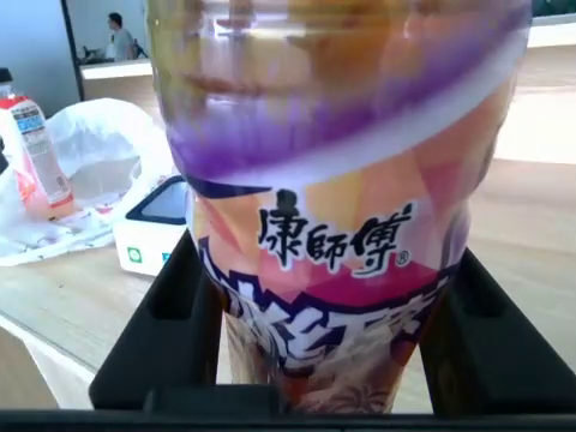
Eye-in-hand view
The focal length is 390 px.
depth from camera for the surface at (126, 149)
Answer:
approximately 0.666 m
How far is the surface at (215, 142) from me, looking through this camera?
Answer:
approximately 0.063 m
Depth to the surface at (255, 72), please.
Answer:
approximately 0.055 m
